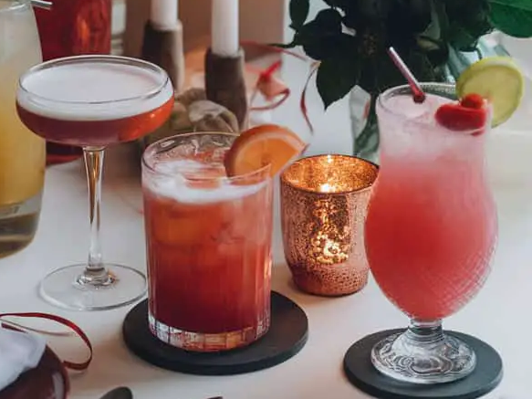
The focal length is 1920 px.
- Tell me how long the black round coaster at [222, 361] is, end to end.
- 0.11 m, roughly.
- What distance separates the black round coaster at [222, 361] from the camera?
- It's 1.23 m away.
